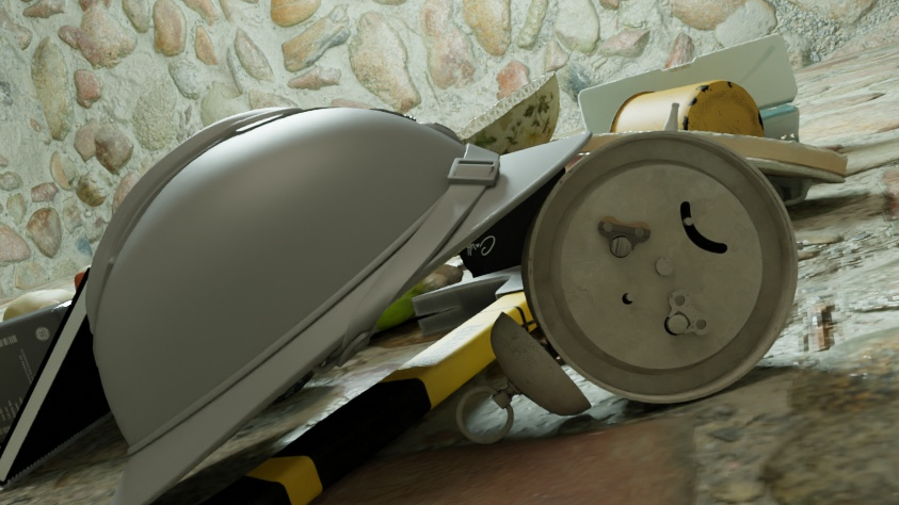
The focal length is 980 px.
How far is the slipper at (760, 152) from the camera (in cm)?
75.3
